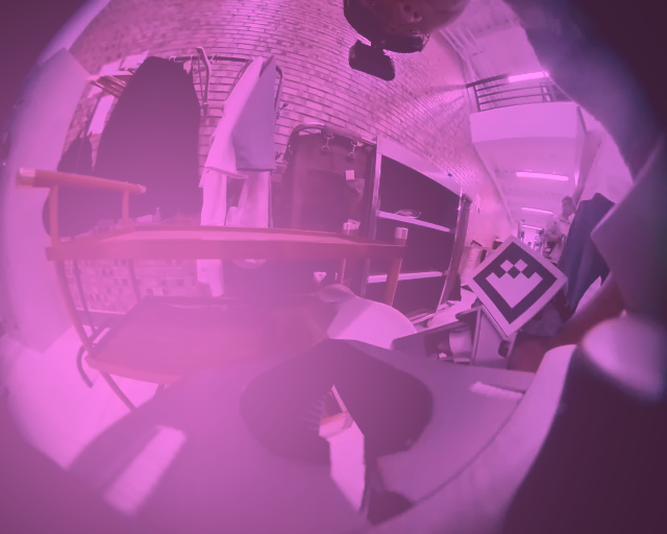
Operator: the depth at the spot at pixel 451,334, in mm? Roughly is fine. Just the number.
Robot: 114
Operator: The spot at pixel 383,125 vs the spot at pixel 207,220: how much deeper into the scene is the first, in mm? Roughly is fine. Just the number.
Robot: 535
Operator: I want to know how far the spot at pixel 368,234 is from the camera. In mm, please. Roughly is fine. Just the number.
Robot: 615
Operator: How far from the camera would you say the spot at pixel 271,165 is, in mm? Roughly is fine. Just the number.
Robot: 413
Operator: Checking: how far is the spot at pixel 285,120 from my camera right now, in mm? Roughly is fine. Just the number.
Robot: 709
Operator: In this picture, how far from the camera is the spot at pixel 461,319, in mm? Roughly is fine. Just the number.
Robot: 111
